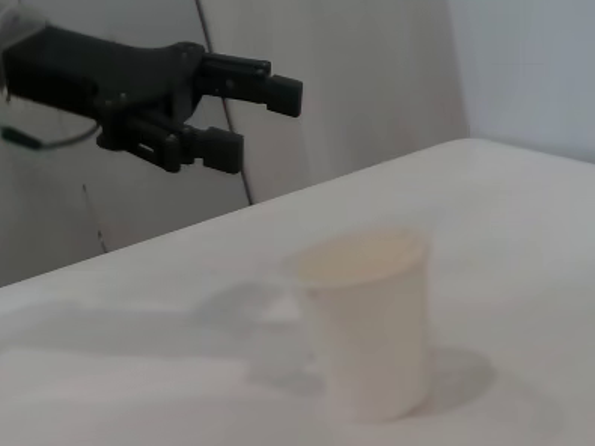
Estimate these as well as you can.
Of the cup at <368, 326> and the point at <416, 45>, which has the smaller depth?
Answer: The cup at <368, 326> is nearer the lens.
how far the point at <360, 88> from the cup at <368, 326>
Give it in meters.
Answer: Just about 0.909 m.
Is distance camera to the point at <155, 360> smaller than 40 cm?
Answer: No.
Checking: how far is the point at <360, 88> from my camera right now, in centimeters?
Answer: The point at <360, 88> sits about 129.3 cm away.
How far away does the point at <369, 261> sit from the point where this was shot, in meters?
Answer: 0.451 m.
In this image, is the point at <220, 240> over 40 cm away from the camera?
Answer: Yes.
